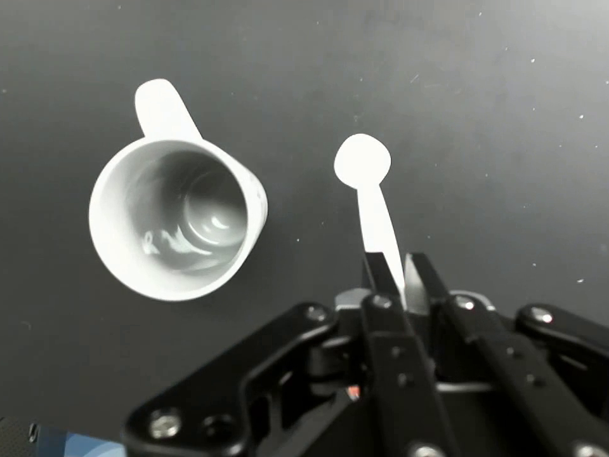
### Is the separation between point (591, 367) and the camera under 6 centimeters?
No.

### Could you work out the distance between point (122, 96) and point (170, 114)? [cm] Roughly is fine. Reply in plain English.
Measured in 3D, the distance from point (122, 96) to point (170, 114) is 12 centimeters.

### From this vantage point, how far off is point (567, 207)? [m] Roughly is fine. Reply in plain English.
The estimated depth of point (567, 207) from the camera is 0.36 meters.

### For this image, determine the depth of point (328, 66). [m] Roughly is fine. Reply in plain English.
Along the camera's viewing axis, point (328, 66) is 0.36 meters out.

